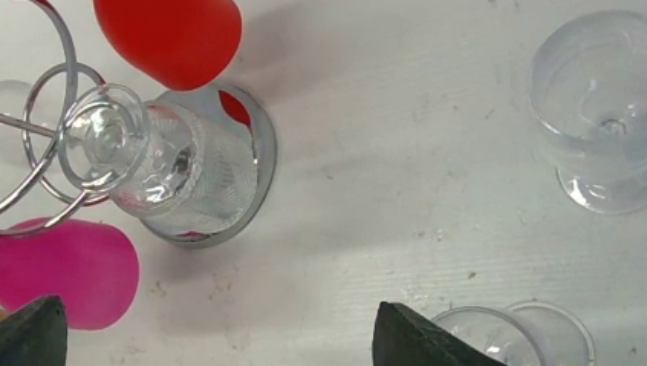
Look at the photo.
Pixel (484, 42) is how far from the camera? The distance between the lens and pixel (484, 42) is 51 centimeters.
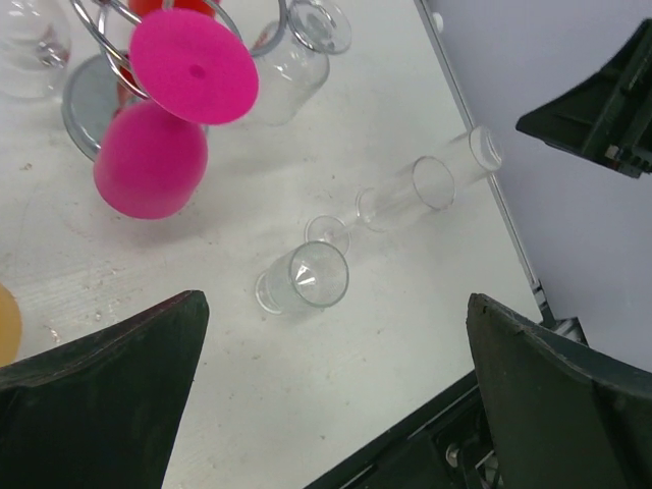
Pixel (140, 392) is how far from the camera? The distance between the lens and pixel (140, 392) is 11 centimeters.
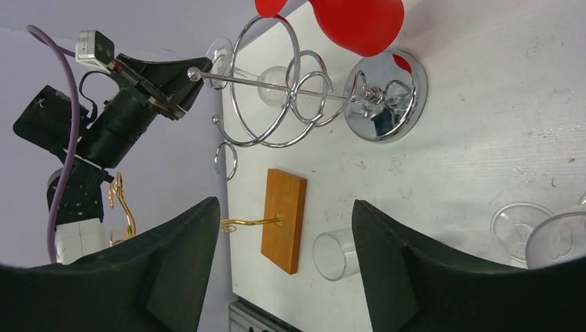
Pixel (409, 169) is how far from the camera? The distance between the lens and pixel (409, 169) is 45 centimeters.
